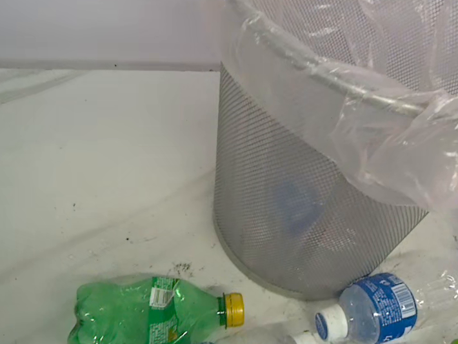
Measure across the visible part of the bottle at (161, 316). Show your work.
True size ≈ 14.7 cm
Edges: (75, 324), (244, 310)
Size in the image = √((244 - 75)² + (324 - 310)²) = 170 px
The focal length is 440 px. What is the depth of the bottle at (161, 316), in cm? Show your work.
Distance from the camera = focal length × true size / size in the image = 440 × 14.7 / 170 = 38.0 cm
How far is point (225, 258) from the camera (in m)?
0.487
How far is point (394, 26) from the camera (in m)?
0.451
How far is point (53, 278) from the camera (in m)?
0.436
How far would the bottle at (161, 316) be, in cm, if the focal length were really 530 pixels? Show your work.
Distance from the camera = focal length × true size / size in the image = 530 × 14.7 / 170 = 45.8 cm
